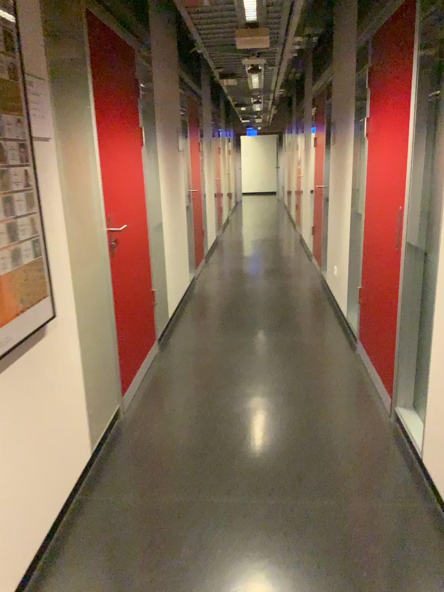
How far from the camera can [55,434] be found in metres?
1.90

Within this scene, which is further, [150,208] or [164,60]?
[164,60]

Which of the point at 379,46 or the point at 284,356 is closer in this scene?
the point at 379,46

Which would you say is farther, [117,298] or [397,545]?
[117,298]

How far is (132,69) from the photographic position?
297 centimetres

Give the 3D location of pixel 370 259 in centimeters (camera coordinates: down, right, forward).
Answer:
(-20, 96, 319)

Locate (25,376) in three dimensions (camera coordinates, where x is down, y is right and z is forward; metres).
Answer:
(0.30, -0.66, 1.66)

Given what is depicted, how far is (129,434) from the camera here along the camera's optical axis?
262 cm

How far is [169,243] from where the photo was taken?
4.25 m

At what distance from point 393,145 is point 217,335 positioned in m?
2.04

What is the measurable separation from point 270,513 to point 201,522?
0.93 feet

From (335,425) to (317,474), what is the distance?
450mm

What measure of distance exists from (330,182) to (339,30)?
4.30 ft

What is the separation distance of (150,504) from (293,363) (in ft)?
5.39

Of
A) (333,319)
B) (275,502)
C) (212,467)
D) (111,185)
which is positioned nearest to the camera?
(275,502)

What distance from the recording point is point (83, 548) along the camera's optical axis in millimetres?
1857

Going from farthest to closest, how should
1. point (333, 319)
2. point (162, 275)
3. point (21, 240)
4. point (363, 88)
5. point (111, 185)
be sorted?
point (333, 319), point (162, 275), point (363, 88), point (111, 185), point (21, 240)

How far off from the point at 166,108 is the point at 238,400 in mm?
2536

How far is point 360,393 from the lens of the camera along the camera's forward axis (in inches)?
117

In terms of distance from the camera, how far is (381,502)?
6.70ft

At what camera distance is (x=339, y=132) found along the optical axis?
4.29 metres

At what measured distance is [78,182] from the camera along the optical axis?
2.24 meters

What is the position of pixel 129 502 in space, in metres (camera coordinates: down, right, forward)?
(0.91, -0.39, 2.10)
